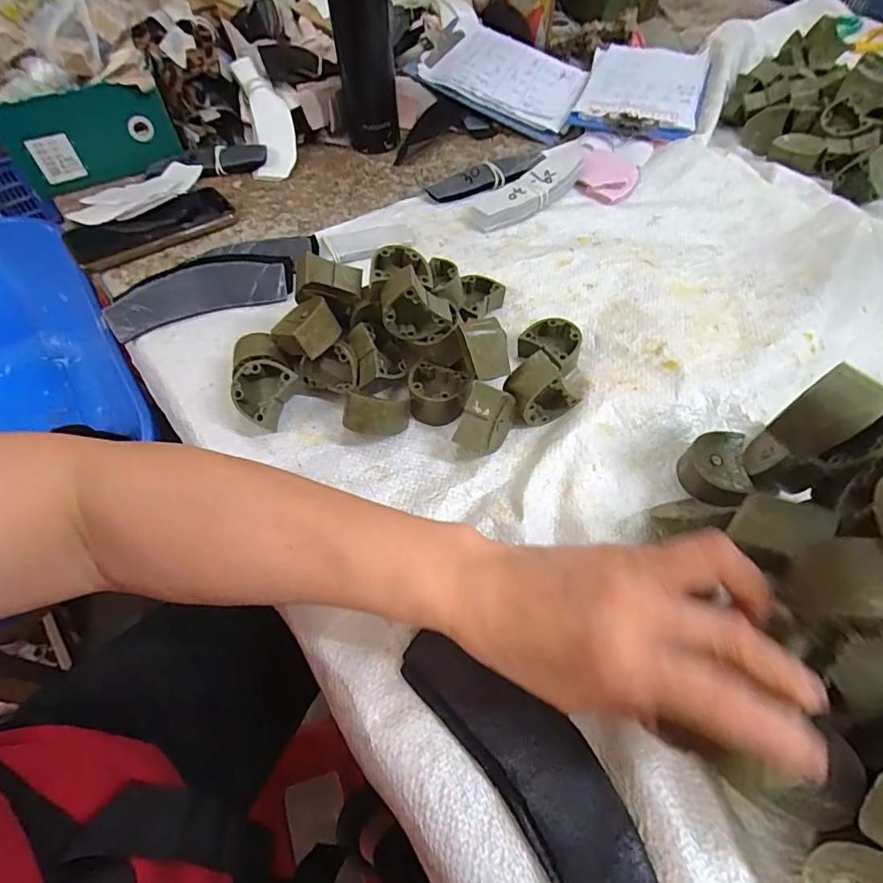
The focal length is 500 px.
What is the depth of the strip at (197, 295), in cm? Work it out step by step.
Endpoints: (103, 317), (287, 267)
True size ≈ 17.0 cm
Size in pixels = √((287 − 103)² + (317 − 267)²) = 191 px
Depth = focal length × true size / size in pixels = 500 × 17.0 / 191 = 44.5 cm
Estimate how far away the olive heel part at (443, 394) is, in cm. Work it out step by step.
Endpoints: (407, 388), (471, 388)
True size ≈ 4.8 cm
Size in pixels = 471 − 407 = 64 px
Depth = focal length × true size / size in pixels = 500 × 4.8 / 64 = 37.5 cm
